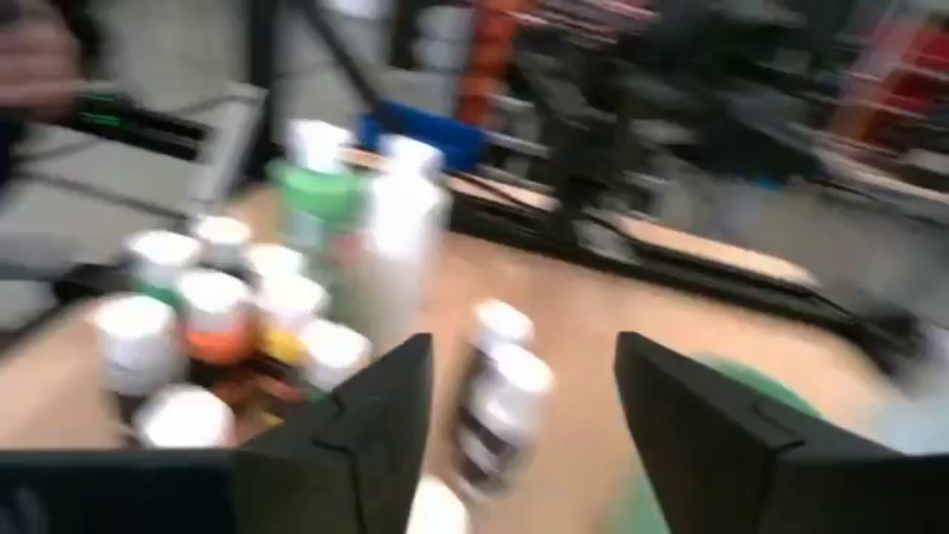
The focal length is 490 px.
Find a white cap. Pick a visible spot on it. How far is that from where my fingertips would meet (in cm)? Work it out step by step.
Where the fingertips would meet: at (524, 353), depth ≈ 10.9 cm
White cap: at (337, 347), depth ≈ 23.4 cm
Forward = object depth - fingertip depth = 23.4 - 10.9 = 12.5 cm
Right of the fingertips ≈ -7.8 cm
Down from the fingertips ≈ 1.9 cm
Total distance = sqrt(forward^2 + right^2 + down^2) = sqrt(12.5^2 + (-7.8)^2 + 1.9^2) = 14.9 cm
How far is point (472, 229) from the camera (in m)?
0.560
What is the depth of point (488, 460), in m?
0.269
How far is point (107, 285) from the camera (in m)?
0.359
